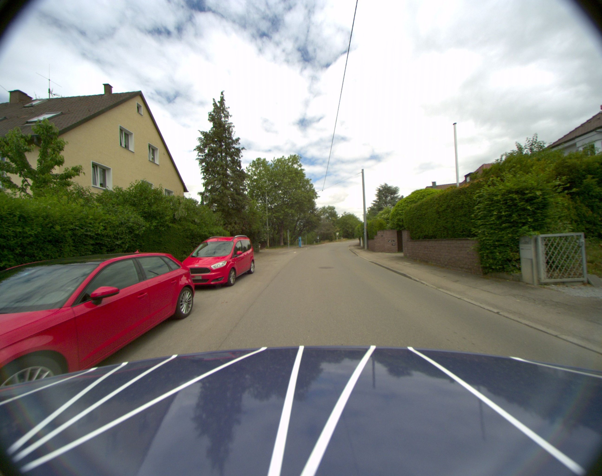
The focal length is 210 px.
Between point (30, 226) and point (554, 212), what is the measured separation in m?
12.3

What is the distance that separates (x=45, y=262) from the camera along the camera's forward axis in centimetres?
489

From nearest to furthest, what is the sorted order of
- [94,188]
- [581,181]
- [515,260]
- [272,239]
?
1. [515,260]
2. [581,181]
3. [94,188]
4. [272,239]

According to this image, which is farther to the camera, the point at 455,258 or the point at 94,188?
the point at 94,188

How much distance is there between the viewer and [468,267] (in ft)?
24.3

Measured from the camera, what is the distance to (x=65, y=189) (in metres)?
8.04

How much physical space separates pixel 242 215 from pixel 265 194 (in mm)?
15199

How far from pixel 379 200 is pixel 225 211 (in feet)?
153

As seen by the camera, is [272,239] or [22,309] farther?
[272,239]

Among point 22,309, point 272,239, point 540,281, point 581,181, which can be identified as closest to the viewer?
point 22,309

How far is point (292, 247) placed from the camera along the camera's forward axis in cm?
3386

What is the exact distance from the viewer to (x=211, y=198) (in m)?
15.7

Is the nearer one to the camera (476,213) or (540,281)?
(540,281)

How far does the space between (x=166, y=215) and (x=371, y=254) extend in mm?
16478

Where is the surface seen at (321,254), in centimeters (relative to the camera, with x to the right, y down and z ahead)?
(200, 147, 2188)

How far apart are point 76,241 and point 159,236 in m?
2.95

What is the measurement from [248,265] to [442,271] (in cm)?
831

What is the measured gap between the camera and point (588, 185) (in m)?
6.34

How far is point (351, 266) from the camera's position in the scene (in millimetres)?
12825

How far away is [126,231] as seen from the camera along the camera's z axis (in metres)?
6.89

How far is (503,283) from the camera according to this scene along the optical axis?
6125mm

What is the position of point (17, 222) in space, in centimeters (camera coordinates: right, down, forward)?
(-576, -37, 428)

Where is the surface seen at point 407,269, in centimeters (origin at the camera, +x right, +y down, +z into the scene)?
(514, 141, 1031)
